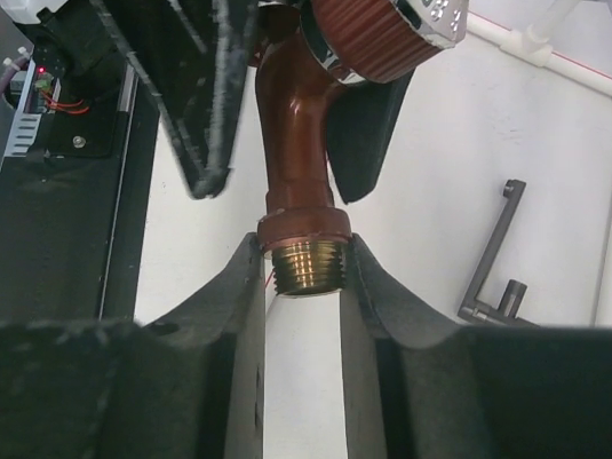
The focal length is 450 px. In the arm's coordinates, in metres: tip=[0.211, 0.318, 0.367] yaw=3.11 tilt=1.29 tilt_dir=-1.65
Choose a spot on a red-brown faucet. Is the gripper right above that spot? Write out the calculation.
Red-brown faucet: pixel (389, 2)
Where the gripper would land: (306, 245)
Error right in the picture ≈ 0.008 m
Error up in the picture ≈ 0.035 m
Picture right, in the arm's axes = (cos(yaw), sin(yaw)) = (cos(3.11), sin(3.11)) = (-1.000, 0.032)
Picture up, in the arm's axes = (-sin(yaw), cos(yaw)) = (-0.032, -1.000)
Move = error right · picture right + error up · picture up = 0.008 · (-1.000, 0.032) + 0.035 · (-0.032, -1.000) = (-0.009, -0.035) m
Target = tip + move = (0.211, 0.318) + (-0.009, -0.035) = (0.202, 0.283) m
Length of the move = √((-0.009)² + (-0.035)²) = 0.036 m
Lined up (within 0.02 m)? 0.036 ≥ 0.02, so no
